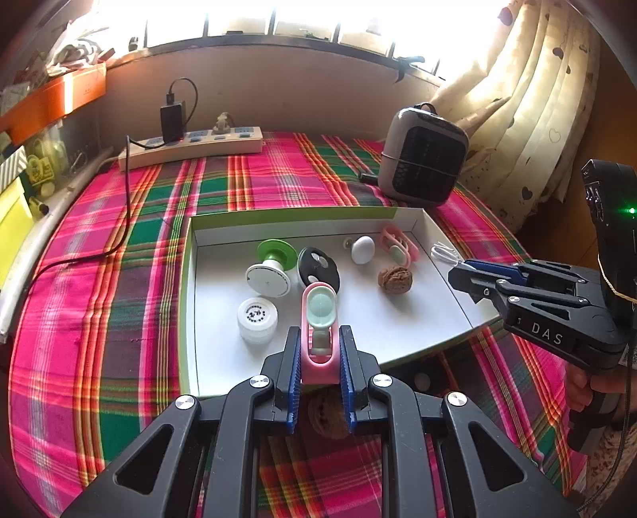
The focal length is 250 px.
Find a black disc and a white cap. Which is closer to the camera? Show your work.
Black disc: pixel (319, 267), depth ≈ 18.6 cm
White cap: pixel (257, 321), depth ≈ 14.8 cm
Depths: 14.8 < 18.6
Answer: white cap
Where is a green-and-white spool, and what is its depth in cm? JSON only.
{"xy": [271, 267], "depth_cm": 16.0}
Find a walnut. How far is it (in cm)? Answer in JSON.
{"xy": [394, 280], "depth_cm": 19.0}
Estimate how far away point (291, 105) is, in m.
0.436
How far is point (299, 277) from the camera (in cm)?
17.5
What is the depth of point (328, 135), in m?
0.475
